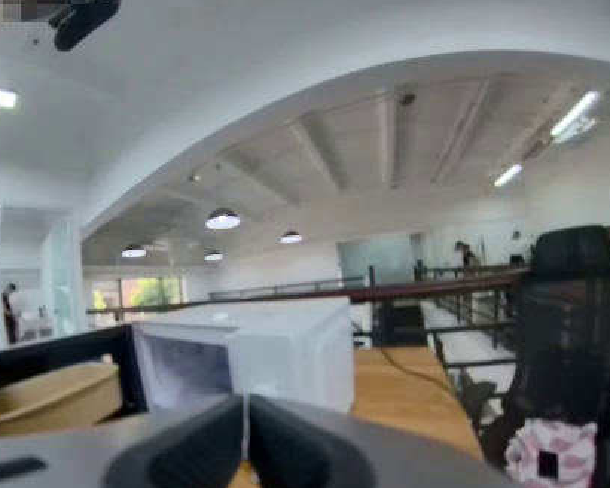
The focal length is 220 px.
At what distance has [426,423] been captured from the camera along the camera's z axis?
350 mm

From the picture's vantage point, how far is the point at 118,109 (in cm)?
211.0

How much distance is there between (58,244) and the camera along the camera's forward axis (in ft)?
6.727

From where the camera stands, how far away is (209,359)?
518mm

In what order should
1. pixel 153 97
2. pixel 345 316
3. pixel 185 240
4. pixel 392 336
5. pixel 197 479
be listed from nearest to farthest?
pixel 197 479 < pixel 345 316 < pixel 392 336 < pixel 153 97 < pixel 185 240

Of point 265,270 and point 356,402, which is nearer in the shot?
point 356,402

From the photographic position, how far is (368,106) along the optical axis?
3.453 meters

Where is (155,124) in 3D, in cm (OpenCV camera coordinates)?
(-127.7, -117.4, 169.9)

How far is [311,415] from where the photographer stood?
7.4 cm

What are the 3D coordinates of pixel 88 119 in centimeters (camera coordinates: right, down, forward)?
(-273.7, -190.4, 205.0)

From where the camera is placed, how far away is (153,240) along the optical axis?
4.830 meters

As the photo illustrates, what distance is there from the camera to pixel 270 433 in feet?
0.243

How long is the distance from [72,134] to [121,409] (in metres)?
3.946

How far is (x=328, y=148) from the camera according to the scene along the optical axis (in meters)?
4.333

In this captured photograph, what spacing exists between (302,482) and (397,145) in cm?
498.7

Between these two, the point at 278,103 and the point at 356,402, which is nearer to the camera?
the point at 356,402

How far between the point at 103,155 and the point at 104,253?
307.0 cm

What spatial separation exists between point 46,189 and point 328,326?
3628 mm

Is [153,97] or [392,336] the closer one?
[392,336]

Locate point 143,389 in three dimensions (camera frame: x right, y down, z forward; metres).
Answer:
(-0.359, 0.329, 0.355)

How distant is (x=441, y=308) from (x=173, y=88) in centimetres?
532.6

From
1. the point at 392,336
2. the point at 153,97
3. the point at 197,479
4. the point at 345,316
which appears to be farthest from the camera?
the point at 153,97

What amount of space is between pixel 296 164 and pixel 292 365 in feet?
15.352
